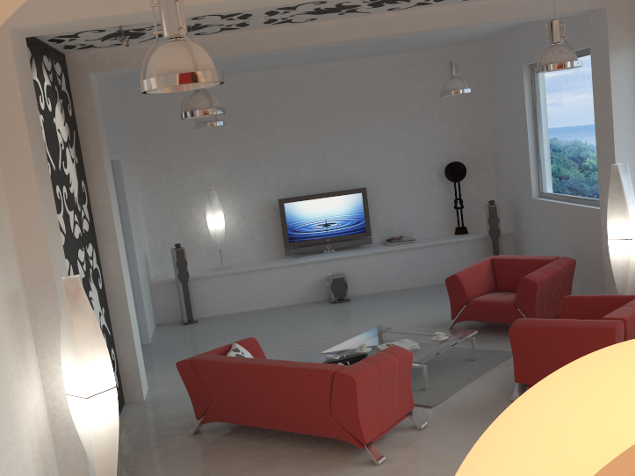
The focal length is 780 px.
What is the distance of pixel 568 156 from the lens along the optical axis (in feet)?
32.8

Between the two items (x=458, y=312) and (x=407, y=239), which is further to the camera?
(x=407, y=239)

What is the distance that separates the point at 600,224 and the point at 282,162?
489 cm

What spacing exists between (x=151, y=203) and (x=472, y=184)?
5.01 m

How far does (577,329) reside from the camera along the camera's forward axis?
20.4 ft

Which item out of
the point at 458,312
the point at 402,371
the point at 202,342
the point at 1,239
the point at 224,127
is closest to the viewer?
the point at 1,239

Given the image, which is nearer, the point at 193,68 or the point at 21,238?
the point at 193,68

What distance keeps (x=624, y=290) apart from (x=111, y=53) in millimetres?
5520

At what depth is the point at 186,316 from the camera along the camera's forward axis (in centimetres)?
1120

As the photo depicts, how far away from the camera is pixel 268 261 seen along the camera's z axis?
11971mm

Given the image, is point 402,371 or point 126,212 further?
point 126,212

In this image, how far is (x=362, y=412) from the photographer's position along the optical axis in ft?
18.7

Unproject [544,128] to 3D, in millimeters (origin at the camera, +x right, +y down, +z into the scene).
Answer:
(3021, -1448, 10625)

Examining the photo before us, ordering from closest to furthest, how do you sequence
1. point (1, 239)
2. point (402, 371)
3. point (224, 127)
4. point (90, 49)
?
point (1, 239), point (402, 371), point (90, 49), point (224, 127)

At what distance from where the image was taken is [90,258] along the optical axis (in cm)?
715

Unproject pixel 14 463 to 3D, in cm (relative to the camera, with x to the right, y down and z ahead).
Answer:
(-167, 124, 417)

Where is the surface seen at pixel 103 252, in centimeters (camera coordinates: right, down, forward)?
(-213, 14, 765)

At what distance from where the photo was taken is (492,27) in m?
10.3

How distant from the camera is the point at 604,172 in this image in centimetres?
840

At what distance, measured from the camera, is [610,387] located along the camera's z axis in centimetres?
200

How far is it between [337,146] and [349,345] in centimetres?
487

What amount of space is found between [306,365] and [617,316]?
2.48 meters

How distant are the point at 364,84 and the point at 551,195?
331 centimetres
